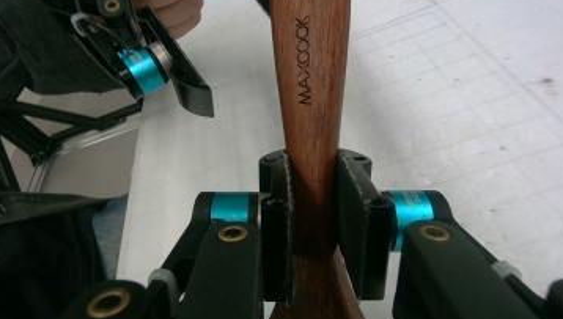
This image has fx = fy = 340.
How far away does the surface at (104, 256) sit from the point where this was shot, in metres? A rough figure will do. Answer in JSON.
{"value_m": 0.28}
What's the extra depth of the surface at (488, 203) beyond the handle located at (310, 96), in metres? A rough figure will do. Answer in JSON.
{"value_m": 0.07}
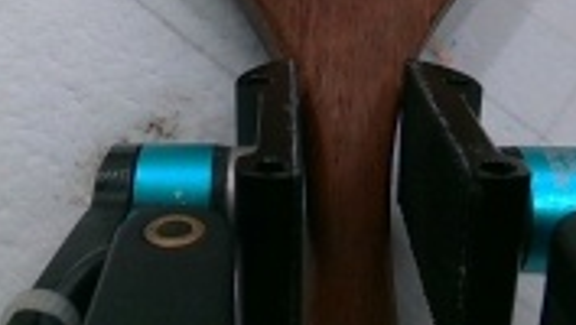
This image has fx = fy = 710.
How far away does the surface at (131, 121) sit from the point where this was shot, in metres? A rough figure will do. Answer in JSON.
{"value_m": 0.12}
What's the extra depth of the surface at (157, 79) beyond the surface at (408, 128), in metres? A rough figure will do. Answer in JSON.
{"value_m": 0.03}
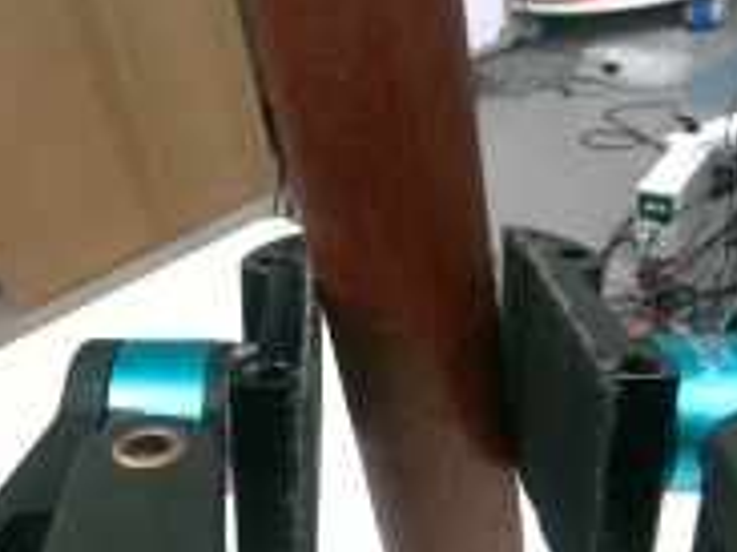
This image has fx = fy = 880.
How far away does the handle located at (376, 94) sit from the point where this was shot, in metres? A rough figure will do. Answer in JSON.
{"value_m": 0.09}
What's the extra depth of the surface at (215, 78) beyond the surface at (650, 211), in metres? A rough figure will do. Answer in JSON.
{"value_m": 0.37}
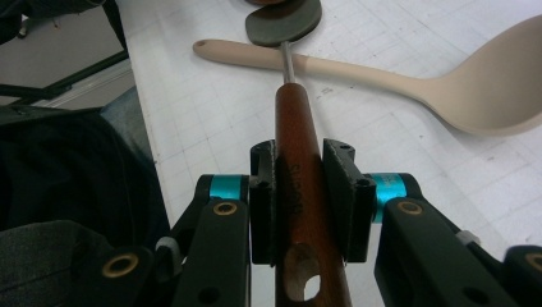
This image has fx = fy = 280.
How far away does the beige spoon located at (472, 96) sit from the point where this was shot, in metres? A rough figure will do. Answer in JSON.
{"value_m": 0.19}
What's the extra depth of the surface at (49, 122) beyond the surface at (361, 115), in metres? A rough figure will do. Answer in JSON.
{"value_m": 0.11}
